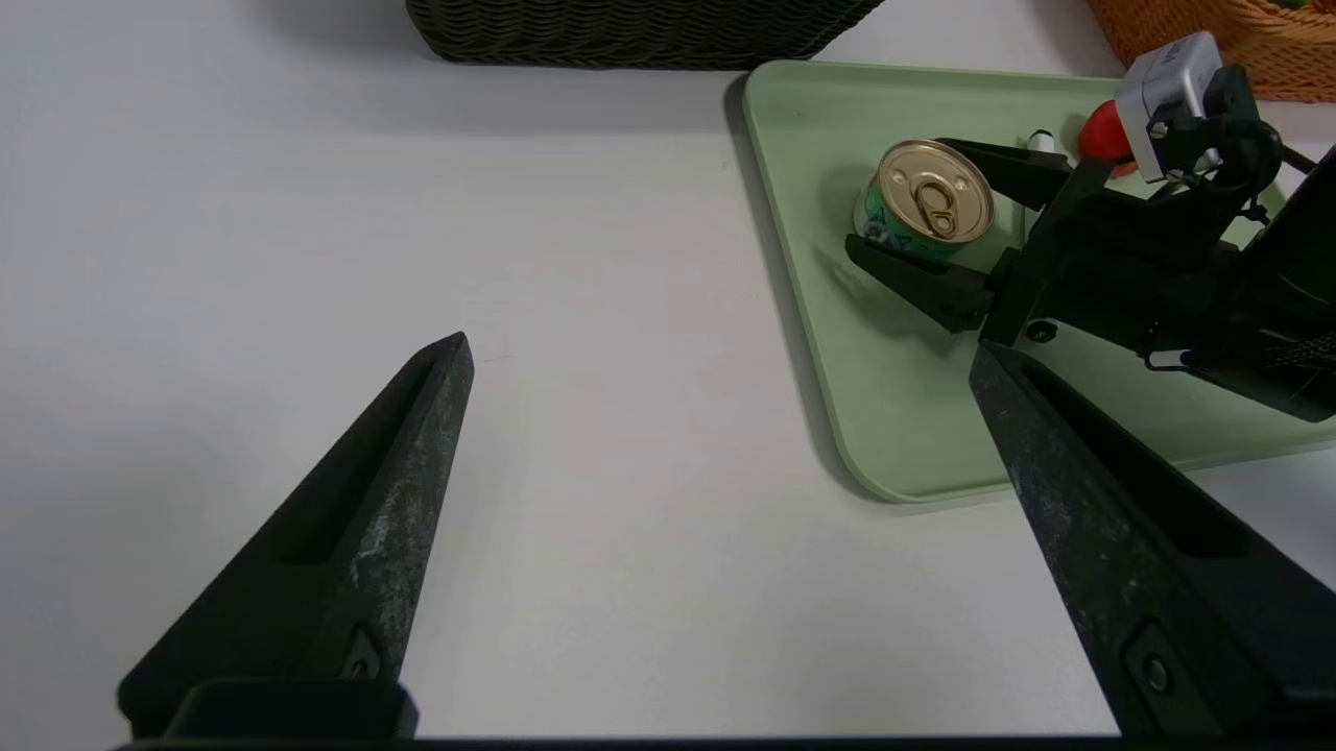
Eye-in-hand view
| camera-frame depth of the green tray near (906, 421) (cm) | 32.9 |
